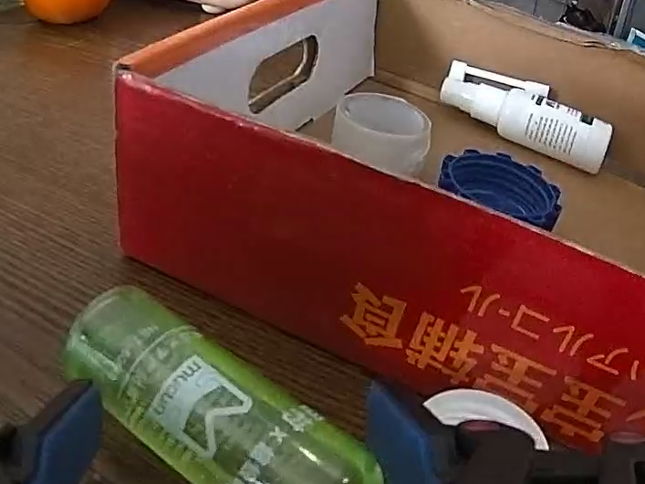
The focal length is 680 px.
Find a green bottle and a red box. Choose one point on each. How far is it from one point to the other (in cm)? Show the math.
Green bottle: pixel (256, 450), depth ~ 14.2 cm
Red box: pixel (413, 281), depth ~ 17.7 cm
Difference across the image ~ 5.5 cm
Depth difference = 17.7 - 14.2 = 3.5 cm
Straight-line distance = sqrt(difference across the image**2 + depth difference**2) = sqrt(5.5**2 + 3.5**2) = 6.5 cm
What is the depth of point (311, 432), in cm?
14.5
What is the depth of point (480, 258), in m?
0.162
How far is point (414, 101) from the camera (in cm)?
37.6
